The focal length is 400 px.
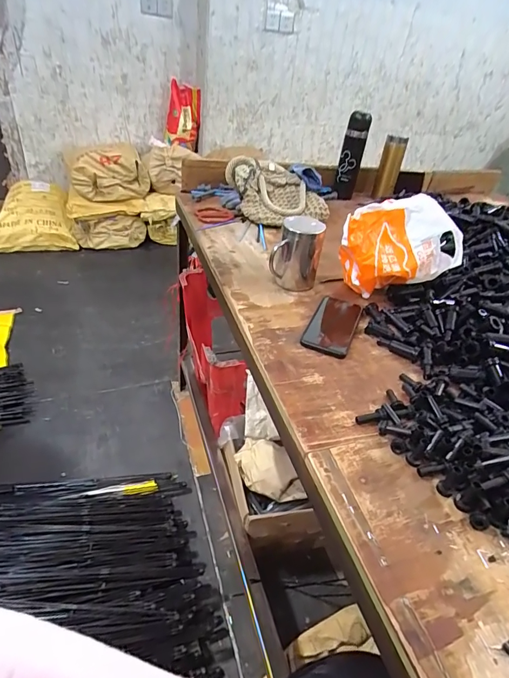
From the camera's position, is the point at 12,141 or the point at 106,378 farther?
the point at 12,141

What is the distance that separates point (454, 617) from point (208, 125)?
2428 mm

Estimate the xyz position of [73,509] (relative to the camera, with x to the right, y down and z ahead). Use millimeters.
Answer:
(-476, 449, 1053)

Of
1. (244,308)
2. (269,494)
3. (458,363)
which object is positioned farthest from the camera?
(269,494)

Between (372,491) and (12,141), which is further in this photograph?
(12,141)

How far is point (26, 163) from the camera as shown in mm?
2302

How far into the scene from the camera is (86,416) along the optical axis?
1.357m

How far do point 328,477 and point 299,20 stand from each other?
2.509m

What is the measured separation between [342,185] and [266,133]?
1524 millimetres

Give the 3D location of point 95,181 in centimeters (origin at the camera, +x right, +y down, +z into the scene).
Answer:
(-80.7, -79.8, 203.4)

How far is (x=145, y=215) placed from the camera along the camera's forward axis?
220.5 centimetres

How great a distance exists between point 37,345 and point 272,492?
115.9 cm

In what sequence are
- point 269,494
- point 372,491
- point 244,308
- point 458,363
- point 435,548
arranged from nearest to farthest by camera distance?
point 435,548, point 372,491, point 458,363, point 244,308, point 269,494

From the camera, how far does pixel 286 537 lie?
3.249ft

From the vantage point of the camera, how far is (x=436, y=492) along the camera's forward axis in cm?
44.5

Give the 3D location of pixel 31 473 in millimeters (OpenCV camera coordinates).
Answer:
(-663, 401, 1194)

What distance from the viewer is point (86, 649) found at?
0.848ft

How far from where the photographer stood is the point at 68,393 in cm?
143.7

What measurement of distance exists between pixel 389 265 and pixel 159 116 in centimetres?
237.4

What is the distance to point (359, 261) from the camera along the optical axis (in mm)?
682

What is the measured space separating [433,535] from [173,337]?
1.389 m

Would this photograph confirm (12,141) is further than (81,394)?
Yes

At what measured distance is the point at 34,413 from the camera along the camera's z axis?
1.340 metres
